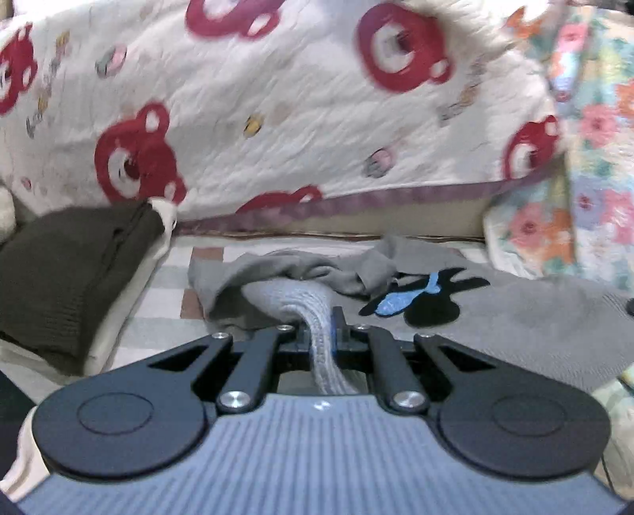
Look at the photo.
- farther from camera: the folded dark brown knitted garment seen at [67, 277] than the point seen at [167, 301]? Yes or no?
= No.
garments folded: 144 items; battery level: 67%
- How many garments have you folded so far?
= I have folded 144 garments so far.
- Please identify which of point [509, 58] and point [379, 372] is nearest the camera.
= point [379, 372]
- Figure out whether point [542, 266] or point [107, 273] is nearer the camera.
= point [107, 273]
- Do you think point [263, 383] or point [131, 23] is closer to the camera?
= point [263, 383]
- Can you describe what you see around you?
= My gripper is reaching over a surface covered with fabric, where a grey knitted garment with a black and blue design lies spread out. A dark folded knit sits on the left, and behind them is a white quilted fabric printed with red bears. A colourful floral fabric is at the right.
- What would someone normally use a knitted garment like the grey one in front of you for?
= It is normally worn as clothing to keep warm.
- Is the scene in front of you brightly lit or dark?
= It is brightly lit, especially toward the top of the view.
